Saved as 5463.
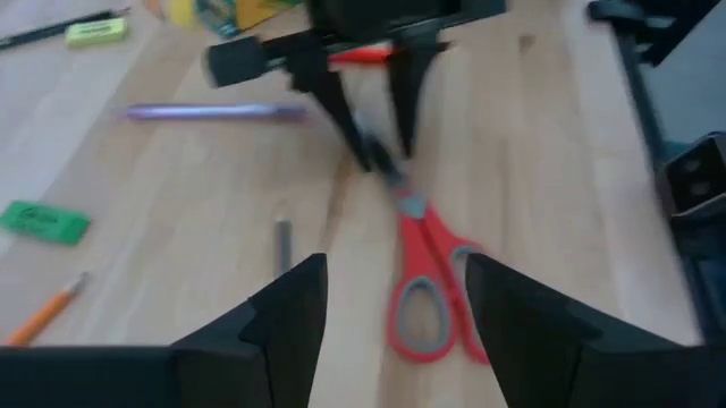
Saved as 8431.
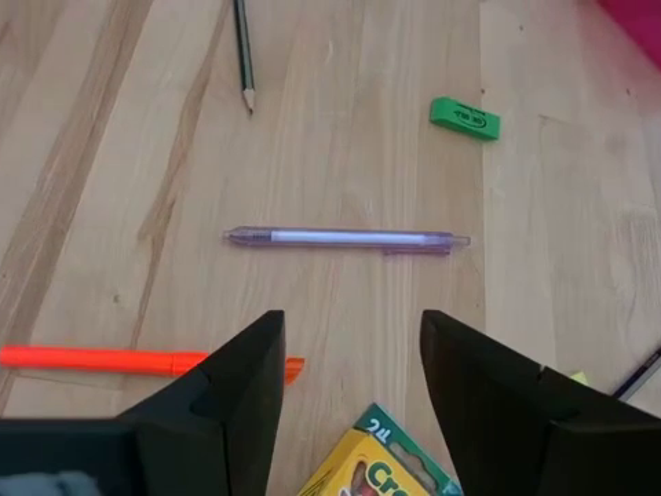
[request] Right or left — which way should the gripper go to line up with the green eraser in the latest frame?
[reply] Right
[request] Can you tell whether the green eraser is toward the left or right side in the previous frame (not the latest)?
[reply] Left
